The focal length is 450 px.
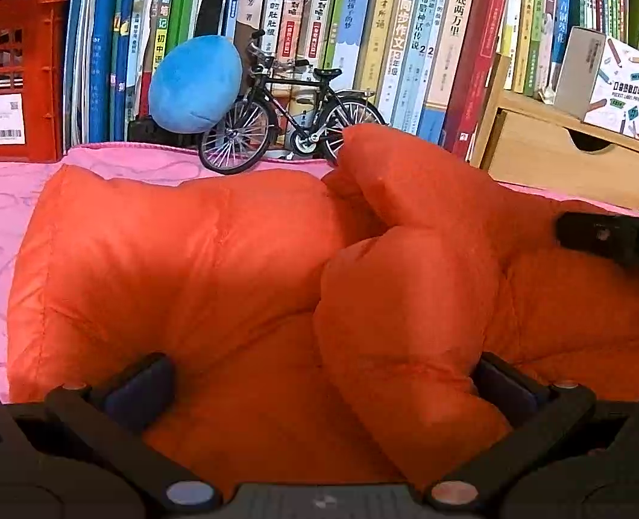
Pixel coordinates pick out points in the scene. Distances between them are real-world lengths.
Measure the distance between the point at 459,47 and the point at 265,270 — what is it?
0.330 m

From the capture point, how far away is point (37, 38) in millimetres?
252

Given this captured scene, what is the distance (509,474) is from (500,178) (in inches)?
14.91

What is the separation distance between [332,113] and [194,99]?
0.125m

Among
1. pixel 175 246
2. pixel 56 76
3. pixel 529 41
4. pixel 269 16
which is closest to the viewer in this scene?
pixel 175 246

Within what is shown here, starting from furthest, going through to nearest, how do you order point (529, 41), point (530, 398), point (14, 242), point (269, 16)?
point (529, 41) > point (269, 16) > point (14, 242) > point (530, 398)

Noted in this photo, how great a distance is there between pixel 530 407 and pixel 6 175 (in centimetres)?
35.1

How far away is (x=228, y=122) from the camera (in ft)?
1.063

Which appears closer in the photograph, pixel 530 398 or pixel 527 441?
pixel 527 441

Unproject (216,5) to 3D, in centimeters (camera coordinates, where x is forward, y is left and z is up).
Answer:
(29.0, 7.7, 18.8)

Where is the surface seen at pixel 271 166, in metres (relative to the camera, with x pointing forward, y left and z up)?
(0.348, 0.038, 0.073)

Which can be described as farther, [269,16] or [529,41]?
[529,41]

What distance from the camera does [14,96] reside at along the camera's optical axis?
0.272 m

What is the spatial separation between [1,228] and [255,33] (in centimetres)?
23.8

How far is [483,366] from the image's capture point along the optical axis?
0.390 ft

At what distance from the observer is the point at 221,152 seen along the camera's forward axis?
32.9 centimetres

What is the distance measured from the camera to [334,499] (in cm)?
5.8

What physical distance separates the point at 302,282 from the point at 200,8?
0.857 feet

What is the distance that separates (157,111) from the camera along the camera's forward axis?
293 millimetres

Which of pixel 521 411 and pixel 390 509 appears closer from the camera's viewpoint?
pixel 390 509

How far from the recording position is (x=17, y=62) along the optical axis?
25.9cm

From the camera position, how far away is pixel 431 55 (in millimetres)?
365

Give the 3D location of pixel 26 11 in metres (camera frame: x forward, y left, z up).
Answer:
(0.237, 0.212, 0.178)
